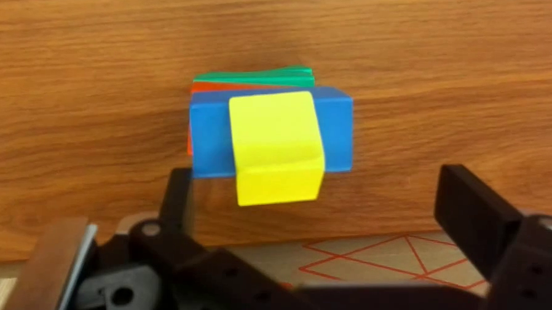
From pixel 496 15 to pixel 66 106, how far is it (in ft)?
0.916

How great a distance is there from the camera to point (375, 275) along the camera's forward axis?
0.314 m

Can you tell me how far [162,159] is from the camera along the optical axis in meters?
0.297

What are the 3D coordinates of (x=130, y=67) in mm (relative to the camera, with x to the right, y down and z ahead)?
(-92, -56, 277)

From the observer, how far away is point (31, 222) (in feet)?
0.988

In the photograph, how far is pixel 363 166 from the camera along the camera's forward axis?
312mm

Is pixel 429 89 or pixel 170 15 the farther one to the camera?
pixel 429 89

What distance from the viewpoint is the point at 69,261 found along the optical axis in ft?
0.321

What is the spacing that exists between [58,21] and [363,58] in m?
0.192

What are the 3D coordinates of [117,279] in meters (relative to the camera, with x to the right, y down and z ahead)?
(-0.039, 0.030, 0.109)

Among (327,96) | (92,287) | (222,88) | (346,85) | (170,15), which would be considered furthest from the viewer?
(346,85)

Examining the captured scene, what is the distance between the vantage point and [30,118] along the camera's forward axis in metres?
0.280

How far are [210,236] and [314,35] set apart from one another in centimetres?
15.4

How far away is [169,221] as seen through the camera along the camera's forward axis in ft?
0.392

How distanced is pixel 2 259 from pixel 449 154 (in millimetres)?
317

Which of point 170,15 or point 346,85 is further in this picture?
point 346,85

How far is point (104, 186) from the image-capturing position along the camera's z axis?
29.8 centimetres

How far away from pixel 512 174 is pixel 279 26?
190mm

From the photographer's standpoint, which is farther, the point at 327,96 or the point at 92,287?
the point at 327,96

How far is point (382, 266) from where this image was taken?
31.8 centimetres

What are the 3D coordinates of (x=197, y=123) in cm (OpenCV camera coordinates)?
(-3.0, -1.2, 16.9)

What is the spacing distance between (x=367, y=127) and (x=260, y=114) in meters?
0.152

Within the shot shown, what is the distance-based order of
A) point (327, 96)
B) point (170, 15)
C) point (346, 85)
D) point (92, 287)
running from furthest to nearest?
point (346, 85), point (170, 15), point (327, 96), point (92, 287)
